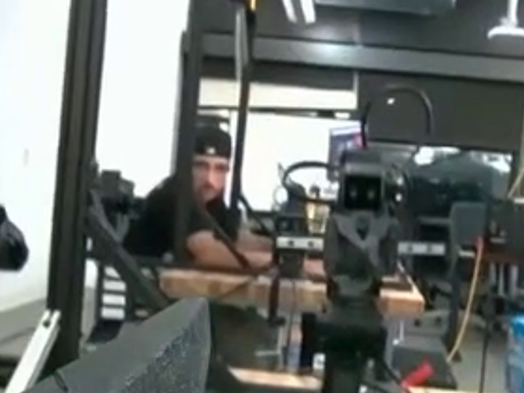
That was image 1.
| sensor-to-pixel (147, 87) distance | 4.5 m. |
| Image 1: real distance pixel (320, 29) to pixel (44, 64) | 2.0 m. |
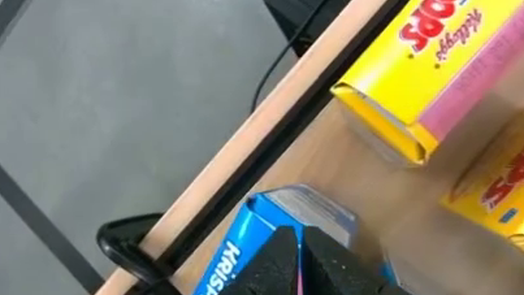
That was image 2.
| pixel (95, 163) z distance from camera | 1.3 m. |
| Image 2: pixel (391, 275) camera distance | 0.2 m. |
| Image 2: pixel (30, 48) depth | 1.4 m. |
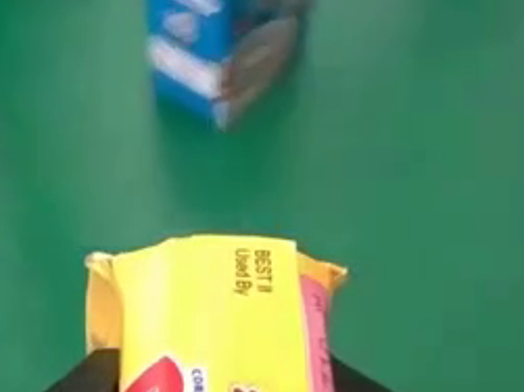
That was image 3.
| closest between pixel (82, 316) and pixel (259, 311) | Pixel (259, 311). |
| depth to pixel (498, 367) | 0.3 m. |
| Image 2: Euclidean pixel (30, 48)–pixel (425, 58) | 1.5 m. |
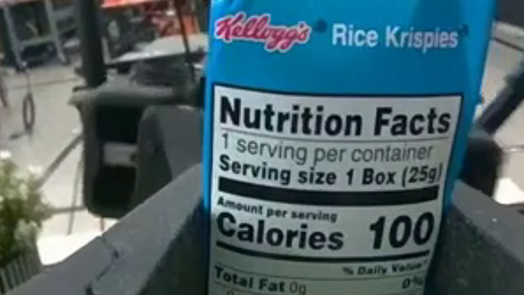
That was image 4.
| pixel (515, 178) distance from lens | 2.7 m. |
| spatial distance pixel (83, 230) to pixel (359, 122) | 2.9 m. |
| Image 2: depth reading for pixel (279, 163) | 0.3 m. |
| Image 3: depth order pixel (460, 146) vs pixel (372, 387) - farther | Pixel (460, 146). |
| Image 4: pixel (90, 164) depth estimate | 0.3 m. |
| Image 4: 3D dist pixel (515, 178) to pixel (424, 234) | 2.9 m. |
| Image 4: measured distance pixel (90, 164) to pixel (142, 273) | 0.2 m. |
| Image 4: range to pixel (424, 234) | 0.1 m. |
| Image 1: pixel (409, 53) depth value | 4.5 m. |
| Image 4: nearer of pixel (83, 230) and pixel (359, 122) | Pixel (359, 122). |
